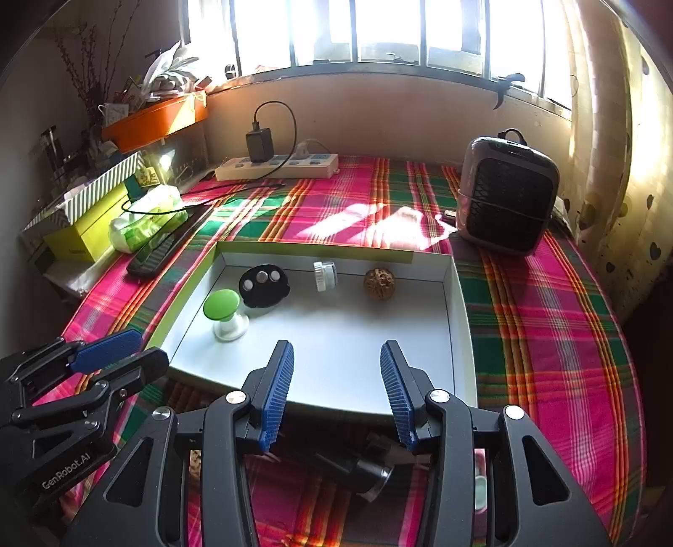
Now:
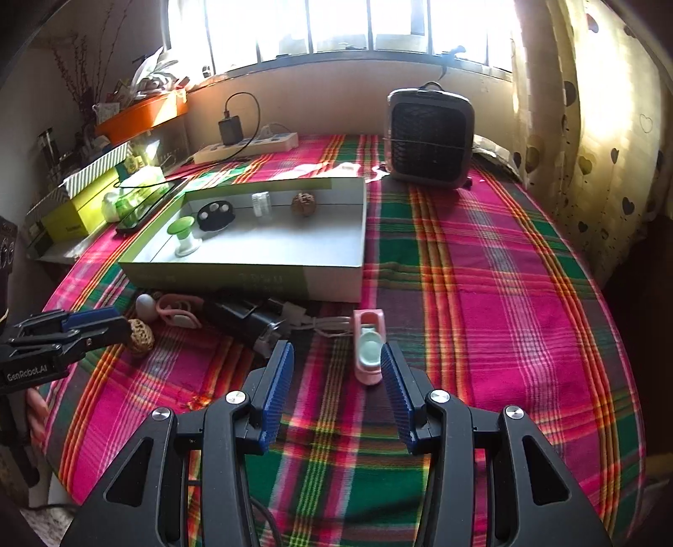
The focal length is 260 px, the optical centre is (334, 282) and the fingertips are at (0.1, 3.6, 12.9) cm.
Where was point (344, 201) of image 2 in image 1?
[423, 277]
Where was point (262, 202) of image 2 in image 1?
[328, 277]
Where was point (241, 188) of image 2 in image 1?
[295, 248]
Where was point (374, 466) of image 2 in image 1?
out of view
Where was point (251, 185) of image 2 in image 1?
[308, 244]
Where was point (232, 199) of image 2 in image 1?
[283, 262]
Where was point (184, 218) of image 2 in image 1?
[225, 291]
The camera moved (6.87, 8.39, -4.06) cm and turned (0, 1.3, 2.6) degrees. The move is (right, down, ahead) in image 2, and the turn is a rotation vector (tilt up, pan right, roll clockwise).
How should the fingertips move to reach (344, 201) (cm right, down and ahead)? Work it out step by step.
Same point in image 1: (423, 277)
Lens distortion: small
Corrected for the turn = (423, 277) rotated by (0, -1.3, -2.6) degrees = (416, 273)
Parallax in x = 416 - 344 = 72 px
Pixels from centre = 416 - 334 = 82 px
Depth = (focal length * move right - pixels from centre * move ahead) / parallax = (260 * 6.87 - 82 * (-4.06)) / 72 = (1786.2 - (-332.92)) / 72 = 2119.12 / 72 = 29.4 cm
Right of the camera ≈ 1.2 cm
Down from the camera ≈ -9.5 cm
From the fingertips = (right, down, depth) - fingertips = (1.2, -9.5, 29.4) - (0.1, 3.6, 12.9) = (1.1, -13.1, 16.5) cm
Is that point where the fingertips would close? no
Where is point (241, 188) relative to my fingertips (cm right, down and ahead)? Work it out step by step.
Same point in image 1: (295, 248)
Lens distortion: too large to triangulate
Depth by eye ≈ 28.7 cm
Right of the camera ≈ -11.3 cm
Down from the camera ≈ -11.5 cm
From the fingertips = (right, down, depth) - fingertips = (-11.3, -11.5, 28.7) - (0.1, 3.6, 12.9) = (-11.4, -15.1, 15.8) cm
Is that point where the fingertips would close? no
